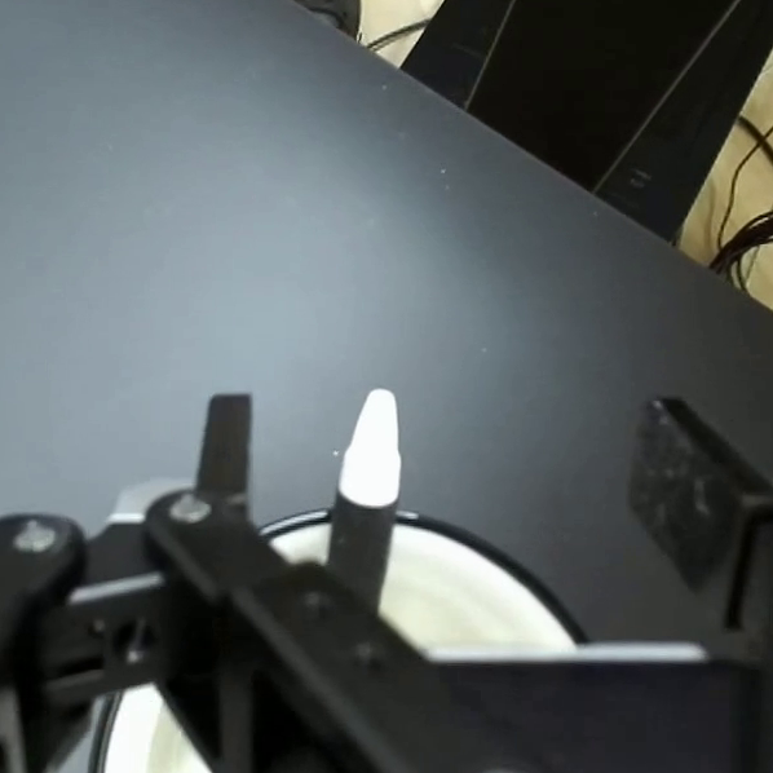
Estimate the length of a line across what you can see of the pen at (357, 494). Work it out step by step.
Physical span ~ 1.1 cm
Endpoints: (336, 491), (397, 501)
Span in the image = sqrt((397 - 336)**2 + (501 - 491)**2) = 62 px
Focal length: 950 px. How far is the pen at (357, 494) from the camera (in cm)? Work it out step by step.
Depth = focal length * physical span / span in the image = 950 * 1.1 / 62 = 16.9 cm
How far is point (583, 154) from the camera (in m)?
0.464
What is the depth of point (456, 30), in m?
0.720
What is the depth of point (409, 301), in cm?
29.5
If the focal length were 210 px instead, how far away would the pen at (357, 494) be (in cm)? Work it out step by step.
Depth = focal length * physical span / span in the image = 210 * 1.1 / 62 = 3.7 cm
